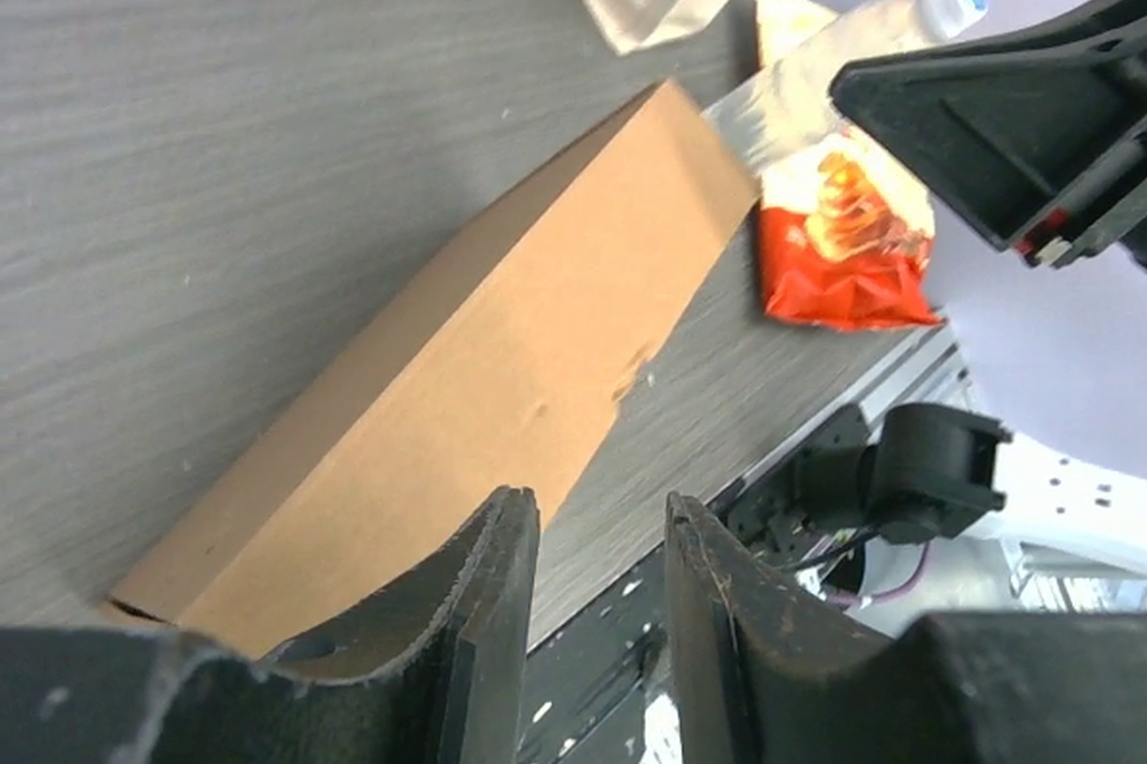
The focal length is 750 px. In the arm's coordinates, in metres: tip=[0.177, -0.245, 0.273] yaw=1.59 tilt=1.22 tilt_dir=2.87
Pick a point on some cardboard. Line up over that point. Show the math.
Cardboard: at (487, 380)
Spot straight below the gripper: (426, 532)
Gap right in the image: about 0.015 m
Gap up in the image: about 0.046 m
Image right, in the arm's axes = (cos(yaw), sin(yaw)) = (cos(1.59), sin(1.59)) = (-0.019, 1.000)
Image up, in the arm's axes = (-sin(yaw), cos(yaw)) = (-1.000, -0.019)
Move = gap right * image right + gap up * image up = 0.015 * (-0.019, 1.000) + 0.046 * (-1.000, -0.019) = (-0.046, 0.014) m
Target = tip + move = (0.177, -0.245) + (-0.046, 0.014) = (0.131, -0.231) m
Length of the move = sqrt((-0.046)^2 + 0.014^2) = 0.048 m
Lined up to begin with (within 0.02 m)? 0.048 >= 0.02, so no
